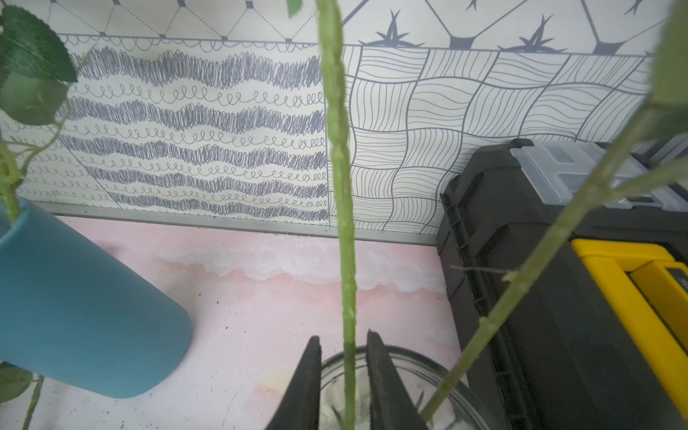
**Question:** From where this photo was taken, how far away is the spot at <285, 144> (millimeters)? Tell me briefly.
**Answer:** Approximately 335 mm.

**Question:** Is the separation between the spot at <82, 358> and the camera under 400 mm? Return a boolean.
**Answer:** true

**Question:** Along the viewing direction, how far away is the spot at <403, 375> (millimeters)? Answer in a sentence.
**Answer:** I'd estimate 107 mm.

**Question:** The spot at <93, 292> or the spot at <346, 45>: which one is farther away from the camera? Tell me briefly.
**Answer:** Probably the spot at <346, 45>.

